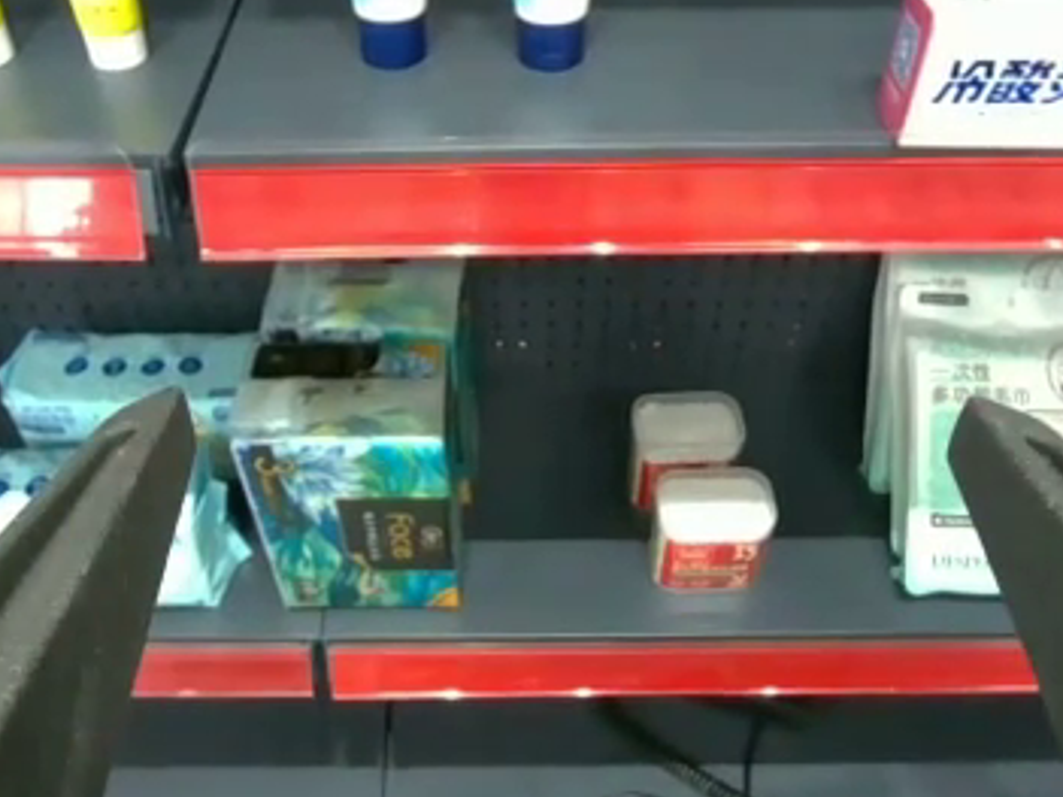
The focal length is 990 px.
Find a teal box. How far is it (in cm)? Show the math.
Pixel: (340, 453)
Edge pixels: (246, 493), (452, 493)
Size in the image = 452 - 246 = 206 px
Physical size: about 13.0 cm
Depth = focal length * physical size / size in the image = 990 * 13.0 / 206 = 62.5 cm
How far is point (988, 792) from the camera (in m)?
1.014
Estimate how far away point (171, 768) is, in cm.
100.5
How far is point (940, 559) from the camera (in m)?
0.721
